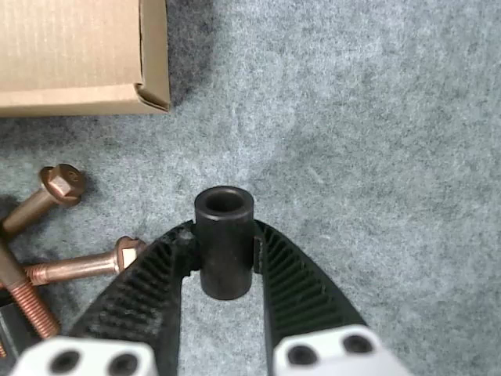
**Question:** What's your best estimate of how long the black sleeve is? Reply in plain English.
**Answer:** From one end to the other, the black sleeve is roughly 4.1 centimeters.

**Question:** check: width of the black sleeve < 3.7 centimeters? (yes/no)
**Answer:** Yes.

